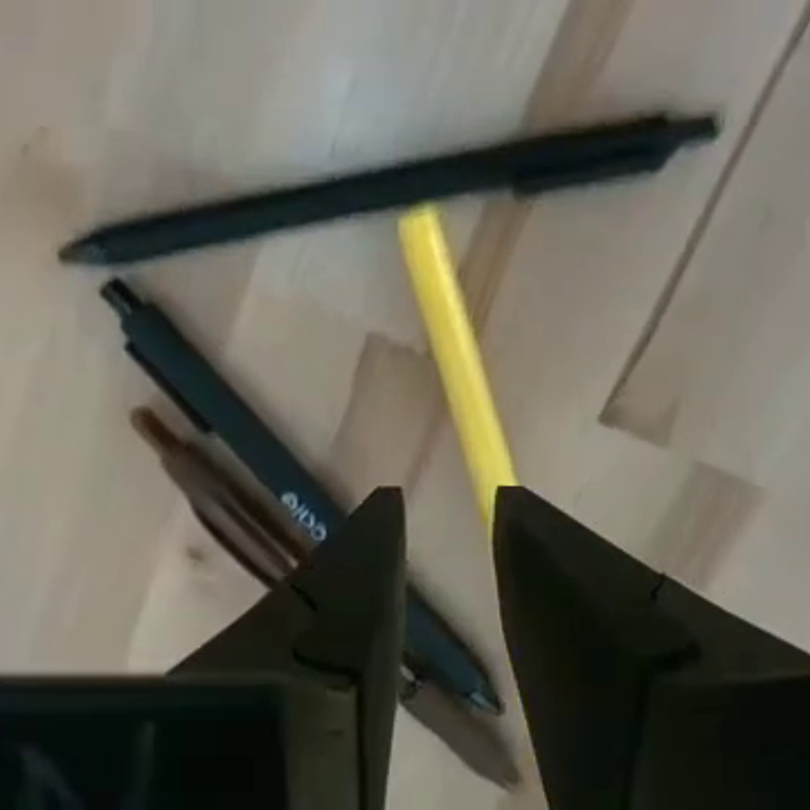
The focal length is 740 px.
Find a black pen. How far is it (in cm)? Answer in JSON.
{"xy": [541, 165], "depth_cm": 14.9}
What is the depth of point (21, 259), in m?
0.17
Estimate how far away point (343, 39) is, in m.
0.15
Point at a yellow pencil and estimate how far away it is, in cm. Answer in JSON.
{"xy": [421, 228], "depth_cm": 15.5}
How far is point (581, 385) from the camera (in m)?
0.17
